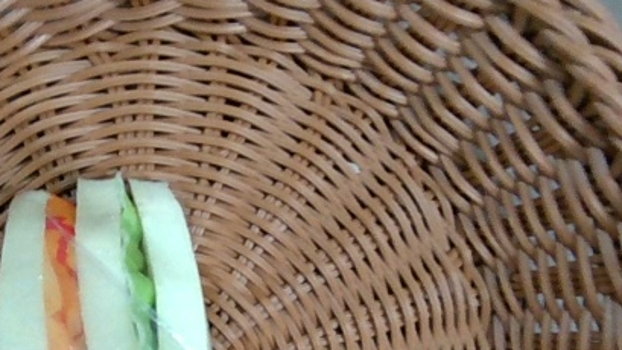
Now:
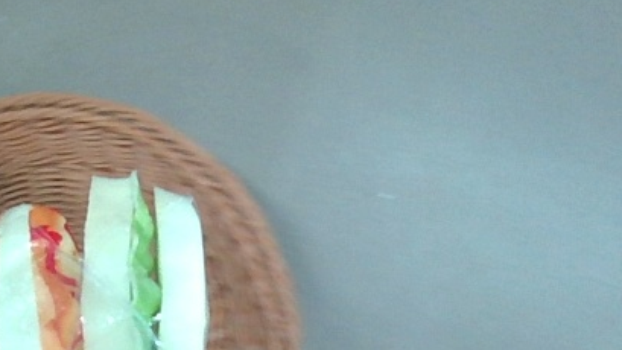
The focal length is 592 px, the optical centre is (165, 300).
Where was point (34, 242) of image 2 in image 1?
moved
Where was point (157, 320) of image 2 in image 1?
moved
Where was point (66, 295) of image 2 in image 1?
moved
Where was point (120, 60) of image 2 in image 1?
out of view
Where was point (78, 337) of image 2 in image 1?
moved
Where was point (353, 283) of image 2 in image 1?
out of view
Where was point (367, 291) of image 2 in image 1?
out of view
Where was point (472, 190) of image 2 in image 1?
out of view
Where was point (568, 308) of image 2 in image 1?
out of view
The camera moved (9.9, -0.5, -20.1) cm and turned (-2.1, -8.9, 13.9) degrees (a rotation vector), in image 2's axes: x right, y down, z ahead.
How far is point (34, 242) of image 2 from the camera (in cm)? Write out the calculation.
Same point in image 1: it moved, so can't triangulate
Estimated depth ≈ 15.3 cm
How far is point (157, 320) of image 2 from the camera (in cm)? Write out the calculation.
Same point in image 1: it moved, so can't triangulate
Estimated depth ≈ 14.5 cm
